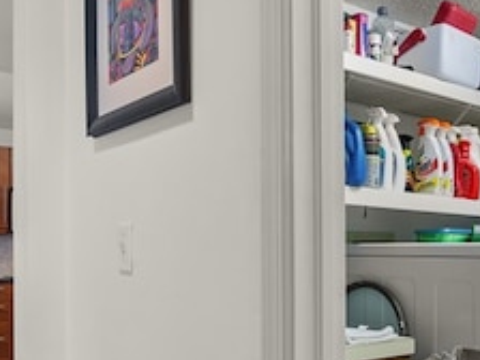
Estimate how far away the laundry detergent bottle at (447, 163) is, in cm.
225.4
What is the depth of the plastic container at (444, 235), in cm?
214.5
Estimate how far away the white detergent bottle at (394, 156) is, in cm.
209.6
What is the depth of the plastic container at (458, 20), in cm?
227.7
